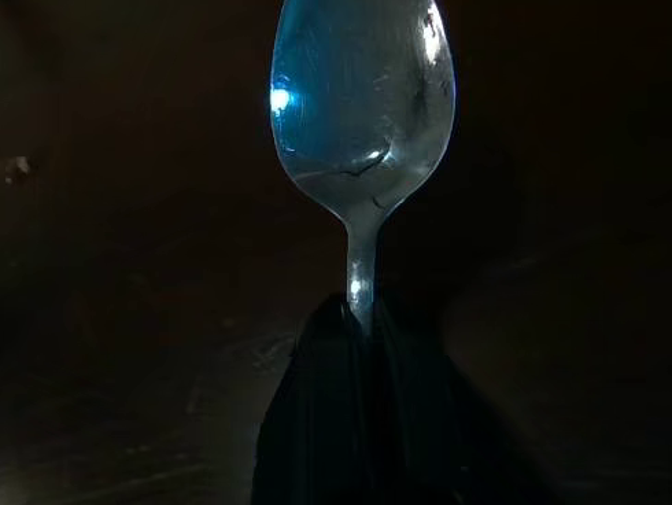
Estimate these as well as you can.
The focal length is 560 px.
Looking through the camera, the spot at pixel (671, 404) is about 9.8 centimetres away.
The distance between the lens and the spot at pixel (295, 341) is 12.3 centimetres.
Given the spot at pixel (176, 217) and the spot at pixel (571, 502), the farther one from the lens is the spot at pixel (176, 217).
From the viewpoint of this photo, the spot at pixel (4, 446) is 13.5 centimetres away.
